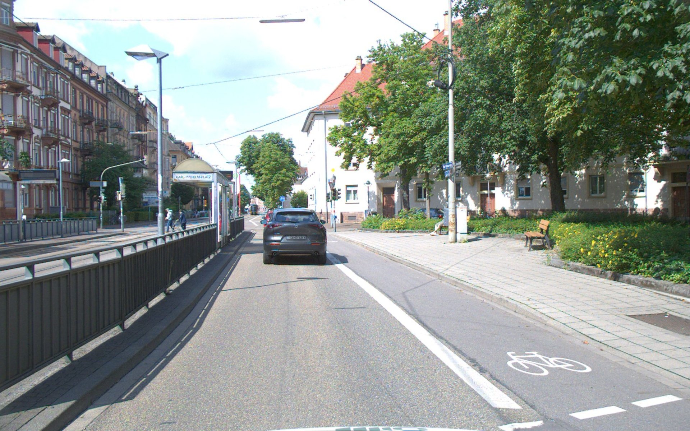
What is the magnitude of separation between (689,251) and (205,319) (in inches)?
355

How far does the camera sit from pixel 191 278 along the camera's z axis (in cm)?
1197

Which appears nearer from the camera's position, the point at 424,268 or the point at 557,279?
the point at 557,279

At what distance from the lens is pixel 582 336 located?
23.6 ft

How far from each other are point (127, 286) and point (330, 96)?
169ft

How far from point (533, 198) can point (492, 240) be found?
26845 mm

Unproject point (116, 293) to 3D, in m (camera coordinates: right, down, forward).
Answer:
(-2.63, 0.87, 6.52)

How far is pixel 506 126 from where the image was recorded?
23.4 metres

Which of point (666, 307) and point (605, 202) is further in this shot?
point (605, 202)

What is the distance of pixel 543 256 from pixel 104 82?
246 feet

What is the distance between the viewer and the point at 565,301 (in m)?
9.16

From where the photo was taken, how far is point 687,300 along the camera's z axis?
28.9 feet

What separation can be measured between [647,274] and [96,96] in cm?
7515

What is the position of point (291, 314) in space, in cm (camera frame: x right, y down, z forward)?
(-88, 145, 863)

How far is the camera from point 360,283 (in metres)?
12.1

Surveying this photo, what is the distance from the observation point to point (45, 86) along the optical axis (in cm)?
5740

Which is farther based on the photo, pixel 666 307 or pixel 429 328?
pixel 666 307

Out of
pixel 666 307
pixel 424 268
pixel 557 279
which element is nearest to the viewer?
pixel 666 307

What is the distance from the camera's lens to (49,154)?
2269 inches

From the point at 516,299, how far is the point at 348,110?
3848 centimetres

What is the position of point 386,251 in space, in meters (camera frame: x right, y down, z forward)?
(1.24, 1.31, 20.02)

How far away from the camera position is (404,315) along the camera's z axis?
28.0 ft

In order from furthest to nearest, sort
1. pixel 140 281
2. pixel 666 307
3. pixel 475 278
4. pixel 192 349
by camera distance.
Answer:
1. pixel 475 278
2. pixel 666 307
3. pixel 140 281
4. pixel 192 349
